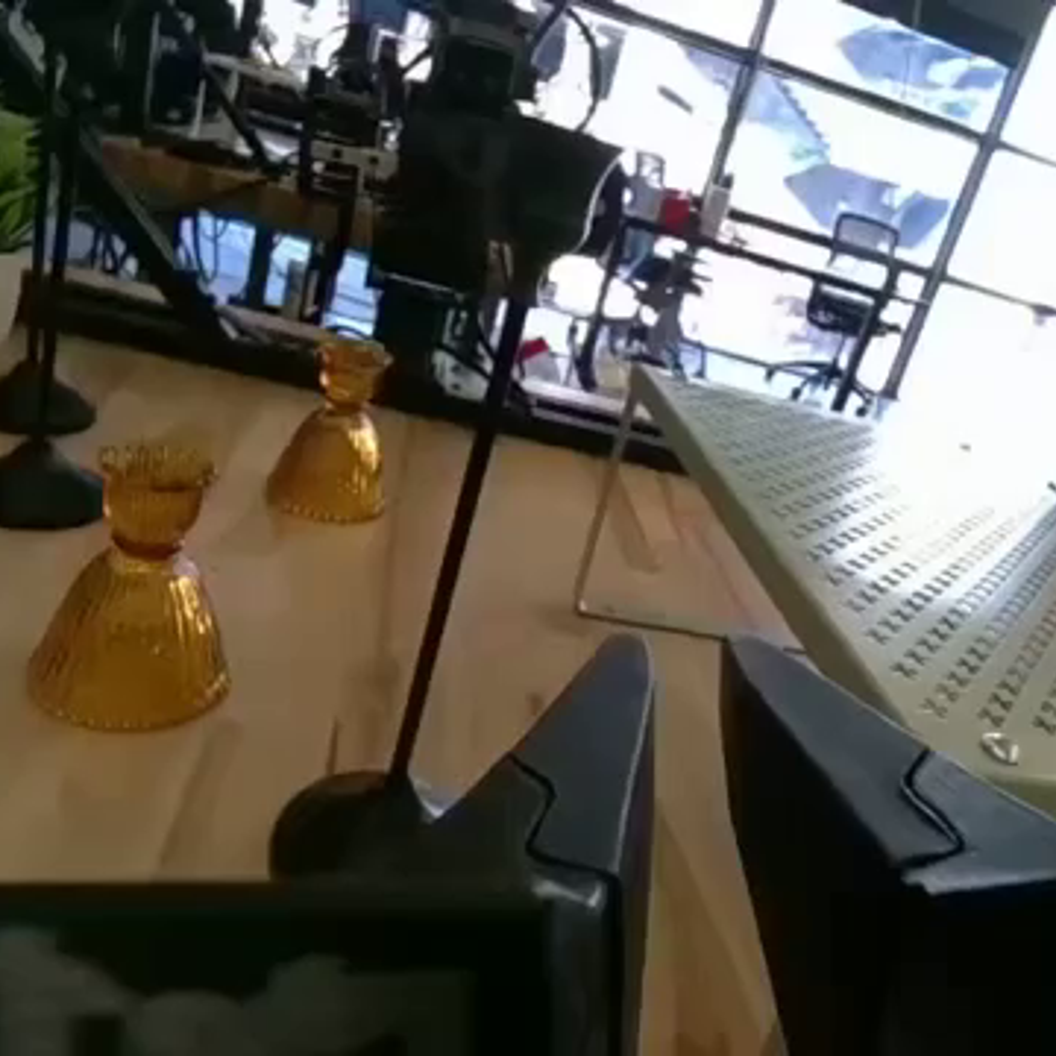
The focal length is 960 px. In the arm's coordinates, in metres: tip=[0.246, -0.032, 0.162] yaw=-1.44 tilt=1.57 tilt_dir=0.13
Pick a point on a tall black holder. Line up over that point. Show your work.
Tall black holder: pixel (27, 488)
Spot straight below the gripper: below the image
Error right in the image ~ -0.255 m
Error up in the image ~ 0.322 m
Image right, in the arm's axes = (cos(yaw), sin(yaw)) = (cos(-1.44), sin(-1.44)) = (0.130, -0.991)
Image up, in the arm's axes = (-sin(yaw), cos(yaw)) = (0.991, 0.130)
Move = error right * image right + error up * image up = -0.255 * (0.130, -0.991) + 0.322 * (0.991, 0.130) = (0.286, 0.295) m
Goal = tip + move = (0.246, -0.032) + (0.286, 0.295) = (0.532, 0.263) m
Distance to move = sqrt(0.286**2 + 0.295**2) = 0.411 m
Lined up to begin with (within 0.02 m)? 0.411 >= 0.02, so no
